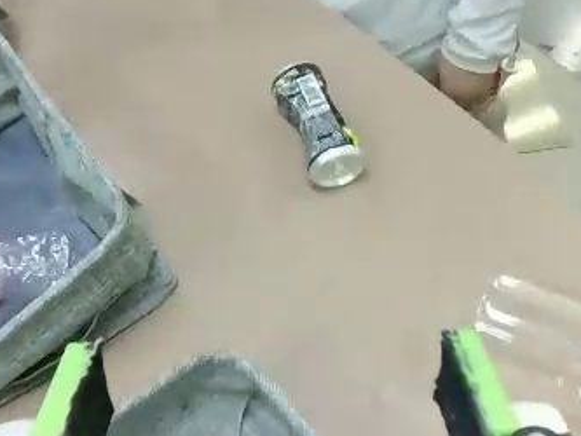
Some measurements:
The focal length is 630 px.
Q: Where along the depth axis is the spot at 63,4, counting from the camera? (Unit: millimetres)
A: approximately 707 mm
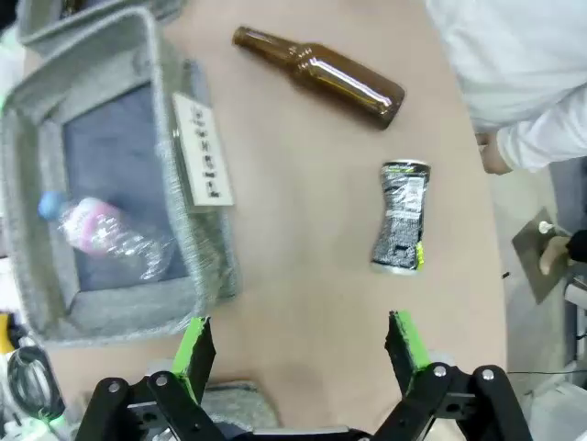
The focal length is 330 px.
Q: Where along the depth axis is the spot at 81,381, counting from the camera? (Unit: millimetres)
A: approximately 331 mm
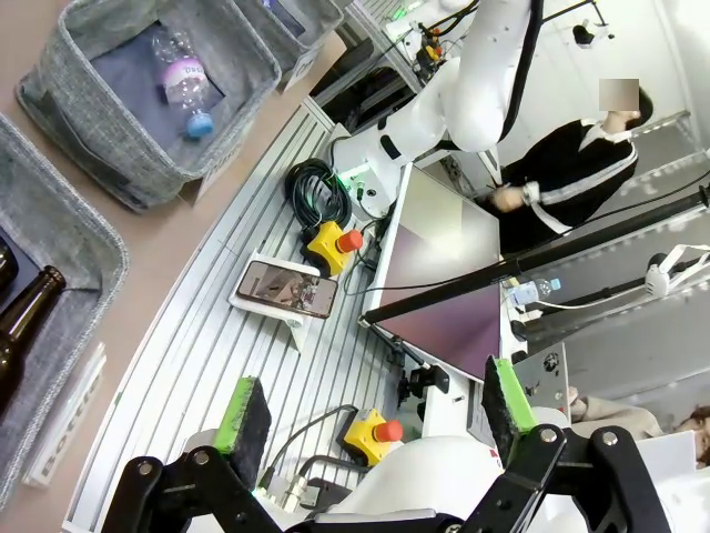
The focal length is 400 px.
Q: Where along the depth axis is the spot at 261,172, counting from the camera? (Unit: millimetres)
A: approximately 735 mm
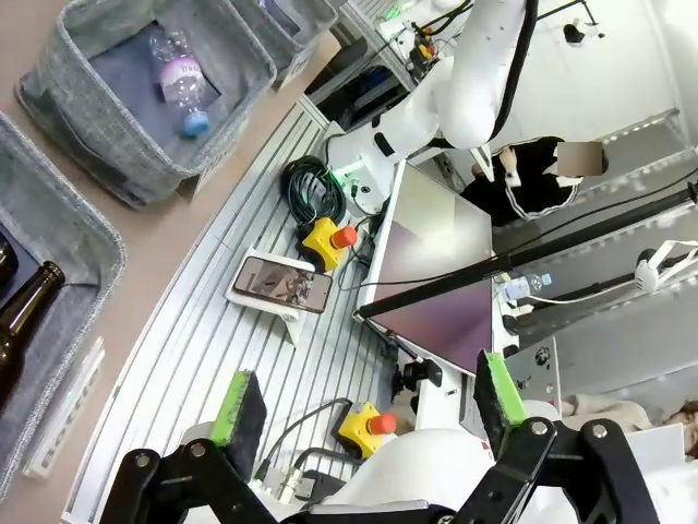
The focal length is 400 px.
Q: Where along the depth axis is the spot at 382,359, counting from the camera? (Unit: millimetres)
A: approximately 857 mm
